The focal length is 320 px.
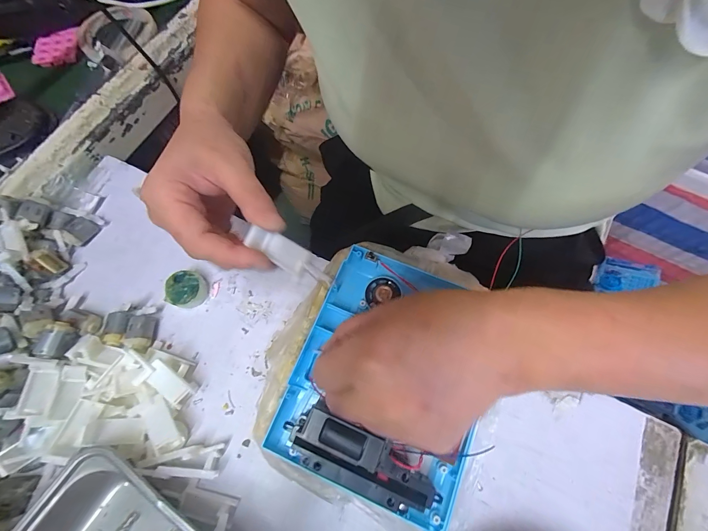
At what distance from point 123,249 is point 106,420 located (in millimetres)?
163

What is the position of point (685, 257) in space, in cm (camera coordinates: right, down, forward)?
(84.7, -2.1, 80.7)

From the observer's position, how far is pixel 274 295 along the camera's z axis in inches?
11.65

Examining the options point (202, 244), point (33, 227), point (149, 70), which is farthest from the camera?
point (149, 70)

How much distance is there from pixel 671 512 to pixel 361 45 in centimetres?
39.8

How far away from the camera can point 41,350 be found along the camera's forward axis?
0.25 m

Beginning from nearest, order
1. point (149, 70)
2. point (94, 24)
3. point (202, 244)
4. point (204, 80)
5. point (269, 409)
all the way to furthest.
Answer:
point (202, 244), point (269, 409), point (204, 80), point (149, 70), point (94, 24)

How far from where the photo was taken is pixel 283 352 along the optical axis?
238 millimetres

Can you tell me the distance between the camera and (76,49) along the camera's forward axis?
40.0cm

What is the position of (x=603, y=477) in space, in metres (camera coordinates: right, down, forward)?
(0.193, 0.165, 0.245)

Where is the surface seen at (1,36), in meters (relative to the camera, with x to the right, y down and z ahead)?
(-0.440, -0.285, 0.394)

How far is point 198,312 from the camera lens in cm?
29.0

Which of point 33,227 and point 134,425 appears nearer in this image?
point 134,425

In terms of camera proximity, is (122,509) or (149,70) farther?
(149,70)

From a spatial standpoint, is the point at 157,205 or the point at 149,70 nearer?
the point at 157,205

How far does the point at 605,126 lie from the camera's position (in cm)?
16.0

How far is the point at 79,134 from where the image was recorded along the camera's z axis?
0.34m

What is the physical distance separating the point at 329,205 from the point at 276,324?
21.8 cm

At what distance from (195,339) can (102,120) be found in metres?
0.28

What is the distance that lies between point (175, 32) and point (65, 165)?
215 mm

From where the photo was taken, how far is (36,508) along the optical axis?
20.6cm

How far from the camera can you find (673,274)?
0.82 metres

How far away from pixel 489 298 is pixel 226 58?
0.29m
